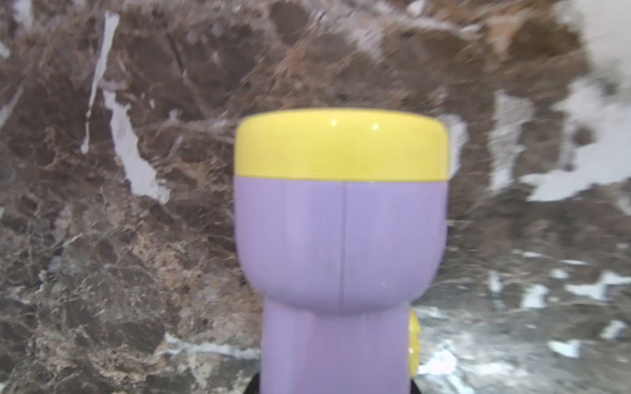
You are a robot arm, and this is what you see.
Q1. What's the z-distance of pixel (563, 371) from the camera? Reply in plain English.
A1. Pixel (563, 371) lies at roughly 4.8 inches from the camera.

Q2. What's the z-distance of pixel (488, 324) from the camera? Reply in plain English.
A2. Pixel (488, 324) lies at roughly 4.9 inches from the camera.

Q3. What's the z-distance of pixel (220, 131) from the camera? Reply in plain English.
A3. Pixel (220, 131) lies at roughly 5.3 inches from the camera.

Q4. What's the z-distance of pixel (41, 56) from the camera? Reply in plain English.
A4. Pixel (41, 56) lies at roughly 5.7 inches from the camera.

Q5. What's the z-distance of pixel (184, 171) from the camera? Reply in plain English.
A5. Pixel (184, 171) lies at roughly 5.4 inches from the camera.

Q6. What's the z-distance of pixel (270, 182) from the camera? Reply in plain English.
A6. Pixel (270, 182) lies at roughly 2.7 inches from the camera.

